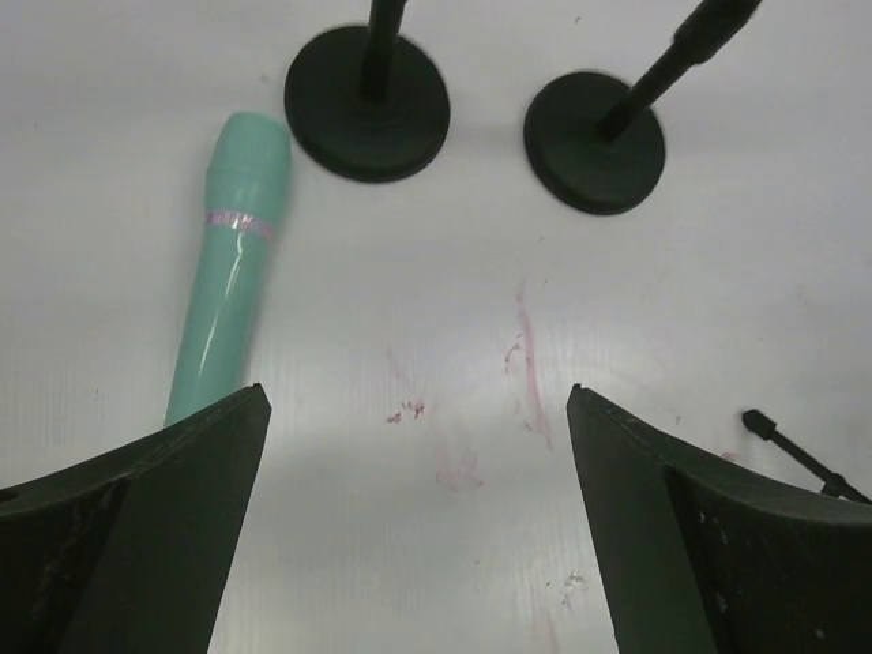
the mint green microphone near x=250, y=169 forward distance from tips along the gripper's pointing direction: 0.176 m
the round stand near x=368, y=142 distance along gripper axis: 0.231 m
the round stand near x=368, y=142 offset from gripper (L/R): 0.039 m to the left
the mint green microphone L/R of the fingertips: left
